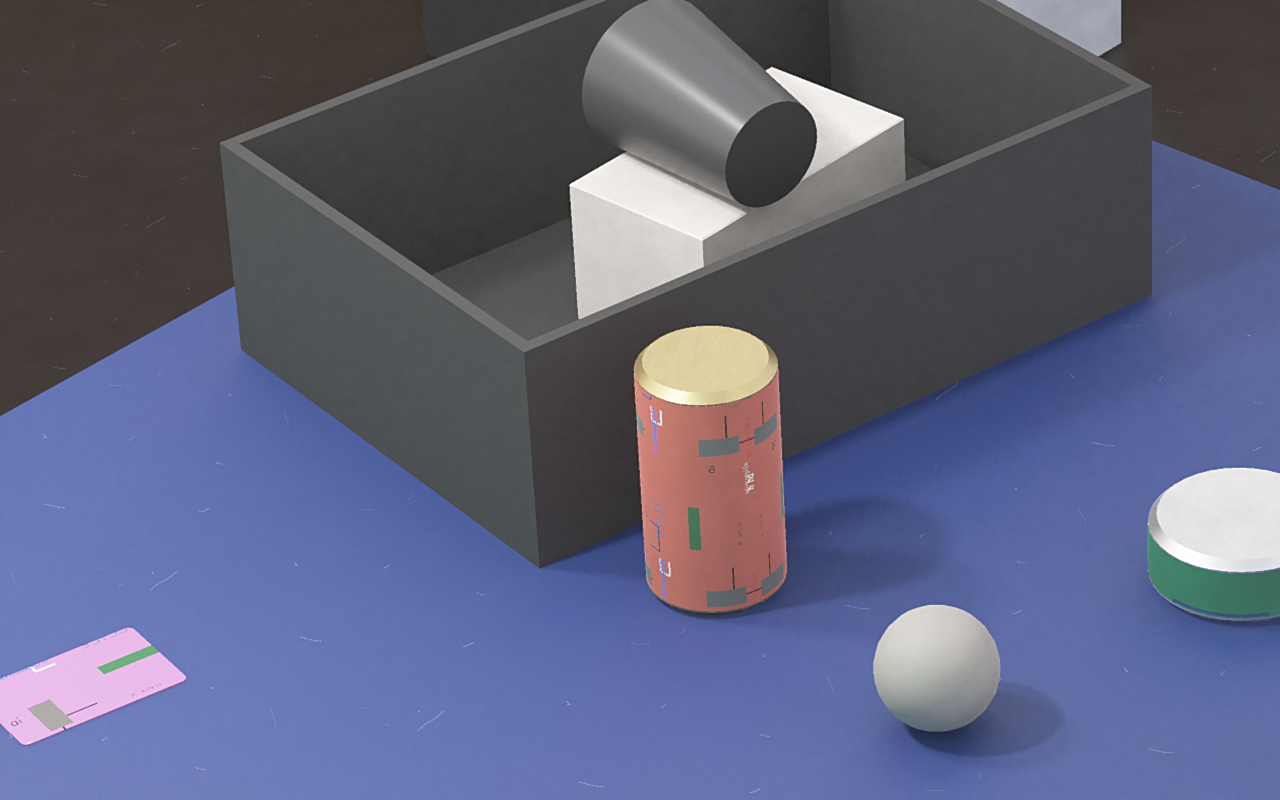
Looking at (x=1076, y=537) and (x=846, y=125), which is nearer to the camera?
(x=1076, y=537)

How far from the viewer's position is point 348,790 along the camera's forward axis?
2465mm

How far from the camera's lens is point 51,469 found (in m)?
2.703

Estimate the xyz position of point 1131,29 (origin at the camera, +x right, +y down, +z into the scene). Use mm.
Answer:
(384, -290, 4324)

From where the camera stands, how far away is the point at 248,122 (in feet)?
14.005

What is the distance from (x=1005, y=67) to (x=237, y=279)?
405 mm

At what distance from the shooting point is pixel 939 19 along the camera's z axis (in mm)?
2847

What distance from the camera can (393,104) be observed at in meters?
2.774

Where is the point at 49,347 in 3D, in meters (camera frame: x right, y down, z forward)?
(-0.427, -0.038, 4.000)

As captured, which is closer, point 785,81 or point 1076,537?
point 1076,537

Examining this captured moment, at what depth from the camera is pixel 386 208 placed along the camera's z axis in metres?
2.800

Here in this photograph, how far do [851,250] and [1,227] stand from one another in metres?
1.613

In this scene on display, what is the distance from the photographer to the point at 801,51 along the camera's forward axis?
115.37 inches

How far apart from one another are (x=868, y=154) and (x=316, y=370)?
29.9 cm

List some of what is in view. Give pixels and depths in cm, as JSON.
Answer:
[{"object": "ball", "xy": [936, 668], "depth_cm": 244.5}, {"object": "card", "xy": [83, 685], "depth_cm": 254.4}]

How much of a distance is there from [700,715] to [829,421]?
0.237m

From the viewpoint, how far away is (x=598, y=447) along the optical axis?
259.9cm
